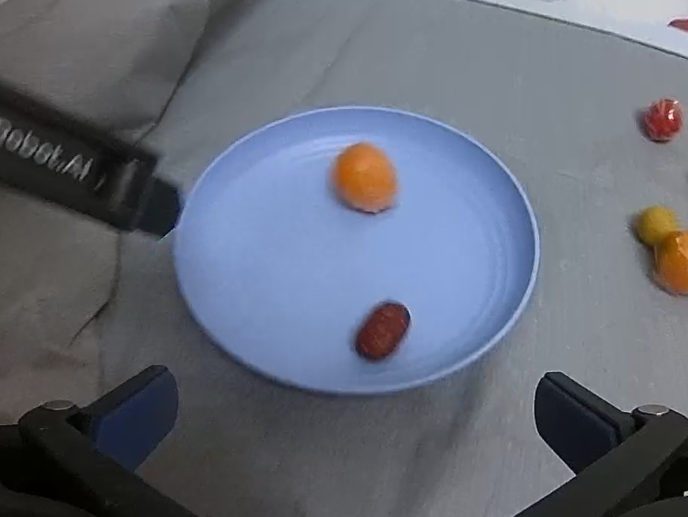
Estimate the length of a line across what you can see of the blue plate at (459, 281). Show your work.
Actual size ≈ 20.0 cm
Opposite edges: (172, 250), (540, 250)
Apparent size = 540 - 172 = 368 px
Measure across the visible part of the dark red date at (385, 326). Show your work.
Actual size ≈ 3.3 cm
Opposite edges: (364, 358), (401, 303)
Apparent size = sqrt((401 - 364)^2 + (358 - 303)^2) = 66 px
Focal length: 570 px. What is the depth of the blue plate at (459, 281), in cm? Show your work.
Distance from the camera = focal length * actual size / apparent size = 570 * 20.0 / 368 = 31.0 cm
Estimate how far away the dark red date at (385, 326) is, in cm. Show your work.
Distance from the camera = focal length * actual size / apparent size = 570 * 3.3 / 66 = 28.5 cm
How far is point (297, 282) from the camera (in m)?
0.310
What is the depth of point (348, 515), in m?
0.235
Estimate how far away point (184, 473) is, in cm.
24.9
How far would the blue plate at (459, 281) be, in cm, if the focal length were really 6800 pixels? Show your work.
Distance from the camera = focal length * actual size / apparent size = 6800 * 20.0 / 368 = 369.6 cm
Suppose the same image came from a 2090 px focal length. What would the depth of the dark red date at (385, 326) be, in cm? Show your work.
Distance from the camera = focal length * actual size / apparent size = 2090 * 3.3 / 66 = 104.5 cm
